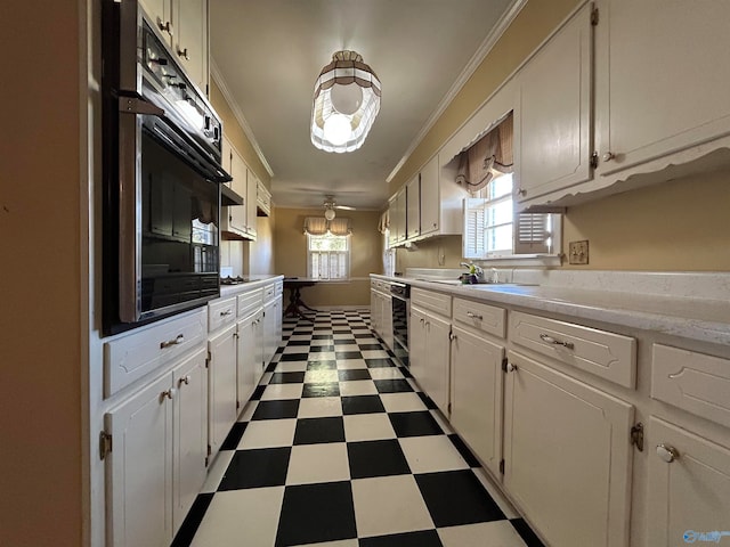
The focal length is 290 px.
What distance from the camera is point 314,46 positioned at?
6.67ft

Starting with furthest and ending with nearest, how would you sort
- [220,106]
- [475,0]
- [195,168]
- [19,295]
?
[220,106], [475,0], [195,168], [19,295]

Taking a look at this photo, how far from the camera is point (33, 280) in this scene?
624 mm

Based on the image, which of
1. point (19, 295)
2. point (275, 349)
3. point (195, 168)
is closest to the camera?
point (19, 295)

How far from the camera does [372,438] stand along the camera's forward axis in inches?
66.9

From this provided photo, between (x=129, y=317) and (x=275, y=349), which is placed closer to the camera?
(x=129, y=317)

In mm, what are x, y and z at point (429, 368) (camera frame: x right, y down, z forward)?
(461, 681, 2049)

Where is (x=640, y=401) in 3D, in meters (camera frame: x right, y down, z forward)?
(0.65, 0.30, 0.68)

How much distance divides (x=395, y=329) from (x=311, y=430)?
146cm

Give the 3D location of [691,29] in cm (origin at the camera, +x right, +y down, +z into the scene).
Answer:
(89, -67, 78)

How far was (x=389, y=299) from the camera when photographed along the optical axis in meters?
3.30

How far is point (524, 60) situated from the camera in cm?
149

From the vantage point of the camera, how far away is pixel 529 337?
3.43 ft

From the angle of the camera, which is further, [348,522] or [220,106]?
[220,106]

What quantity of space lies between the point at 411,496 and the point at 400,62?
2.75m

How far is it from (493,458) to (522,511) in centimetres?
19

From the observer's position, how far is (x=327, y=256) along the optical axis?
717 cm

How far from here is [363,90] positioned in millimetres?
1841

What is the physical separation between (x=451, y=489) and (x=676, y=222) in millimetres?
1402

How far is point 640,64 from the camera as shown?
913 mm

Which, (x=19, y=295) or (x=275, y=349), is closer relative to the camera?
(x=19, y=295)

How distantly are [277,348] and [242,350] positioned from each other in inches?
68.9

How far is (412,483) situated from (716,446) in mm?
1125
